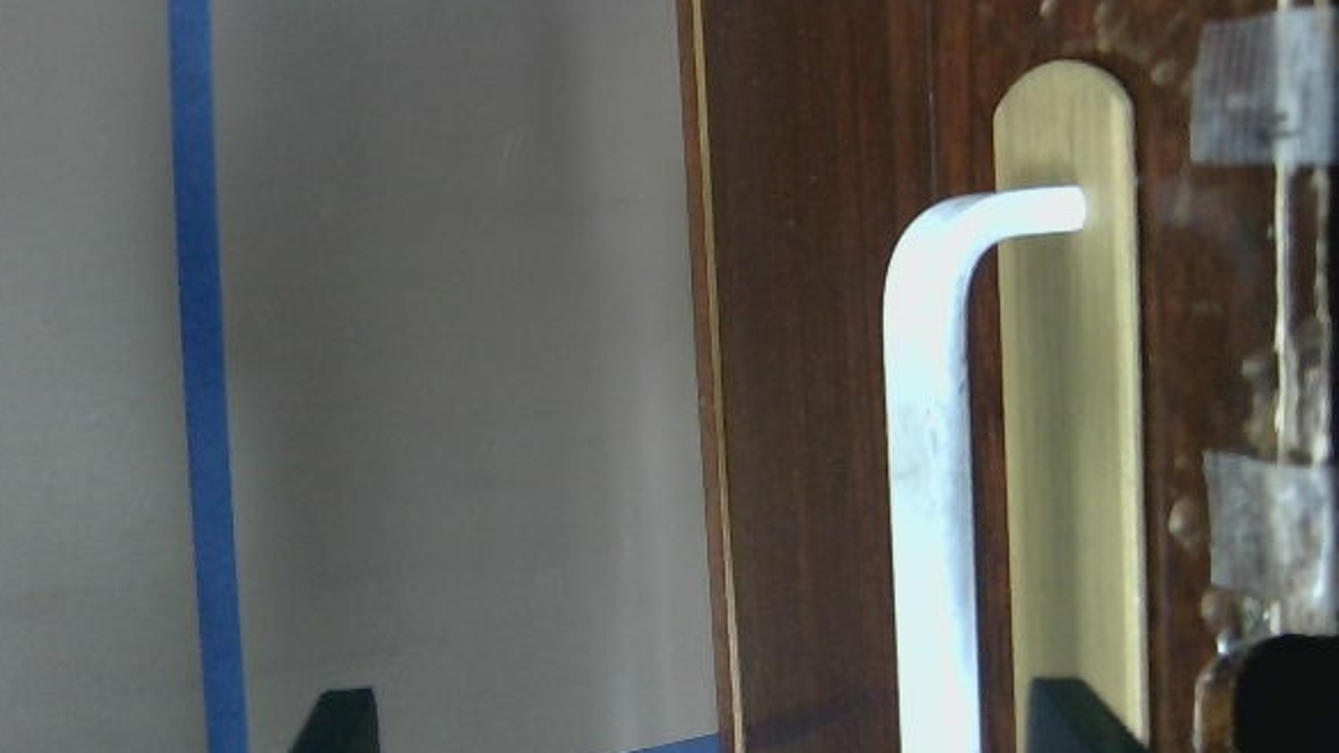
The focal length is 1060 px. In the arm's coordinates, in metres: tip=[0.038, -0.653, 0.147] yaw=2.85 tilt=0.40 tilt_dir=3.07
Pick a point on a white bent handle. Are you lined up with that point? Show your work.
White bent handle: at (923, 310)
Spot straight below the gripper: (455, 519)
Offset right in the image ≈ 0.040 m
Offset up in the image ≈ 0.059 m
Image right, in the arm's axes = (cos(yaw), sin(yaw)) = (cos(2.85), sin(2.85)) = (-0.958, 0.287)
Image up, in the arm's axes = (-sin(yaw), cos(yaw)) = (-0.287, -0.958)
Move = offset right × image right + offset up × image up = 0.040 × (-0.958, 0.287) + 0.059 × (-0.287, -0.958) = (-0.055, -0.045) m
Goal = tip + move = (0.038, -0.653) + (-0.055, -0.045) = (-0.017, -0.698) m
Distance to move = √((-0.055)² + (-0.045)²) = 0.071 m
Lined up (within 0.02 m)? 0.071 ≥ 0.02, so no
